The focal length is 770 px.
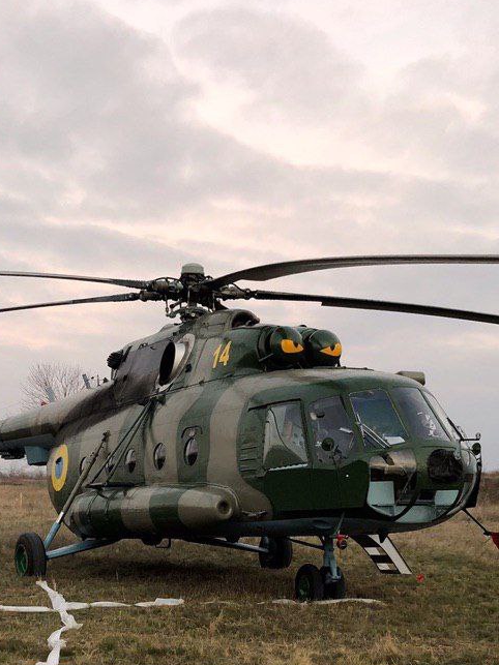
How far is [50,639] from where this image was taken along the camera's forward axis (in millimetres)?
7971

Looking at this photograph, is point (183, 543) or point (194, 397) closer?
point (194, 397)

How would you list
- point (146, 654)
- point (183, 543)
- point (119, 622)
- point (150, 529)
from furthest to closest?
point (183, 543)
point (150, 529)
point (119, 622)
point (146, 654)

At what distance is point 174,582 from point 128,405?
3.21m

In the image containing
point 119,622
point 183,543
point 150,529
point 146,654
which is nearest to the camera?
point 146,654

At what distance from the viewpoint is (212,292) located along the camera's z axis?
1312cm

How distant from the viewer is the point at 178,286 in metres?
13.0

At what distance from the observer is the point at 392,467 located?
9606mm

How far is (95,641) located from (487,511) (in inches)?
1073

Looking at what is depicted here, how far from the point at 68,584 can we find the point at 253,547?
11.2ft

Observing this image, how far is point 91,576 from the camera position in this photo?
44.1 feet

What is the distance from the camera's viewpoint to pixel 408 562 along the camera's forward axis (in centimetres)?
1615

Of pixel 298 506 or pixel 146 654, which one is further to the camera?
pixel 298 506

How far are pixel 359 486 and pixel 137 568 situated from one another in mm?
6755

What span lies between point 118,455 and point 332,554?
4.32 m

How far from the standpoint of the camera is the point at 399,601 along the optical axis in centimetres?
1117

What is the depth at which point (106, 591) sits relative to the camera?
11.8 m

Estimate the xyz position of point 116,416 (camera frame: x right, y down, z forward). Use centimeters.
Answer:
(-240, 152, 1375)

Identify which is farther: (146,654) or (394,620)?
(394,620)

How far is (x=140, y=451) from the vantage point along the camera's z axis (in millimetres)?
12812

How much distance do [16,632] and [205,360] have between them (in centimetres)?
535

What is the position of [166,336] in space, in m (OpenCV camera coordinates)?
(-1.43, 0.10, 13.26)

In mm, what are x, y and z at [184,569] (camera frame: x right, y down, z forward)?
(-1241, 4589, 14431)
